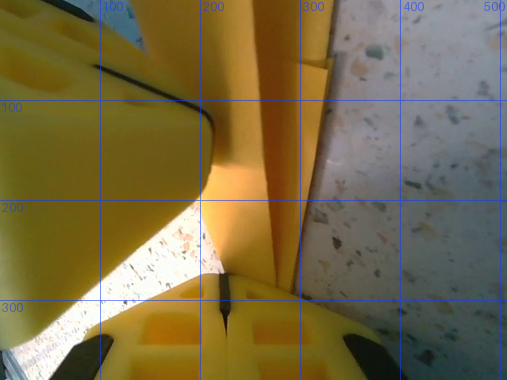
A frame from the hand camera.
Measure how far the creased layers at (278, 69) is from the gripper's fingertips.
5.8 cm

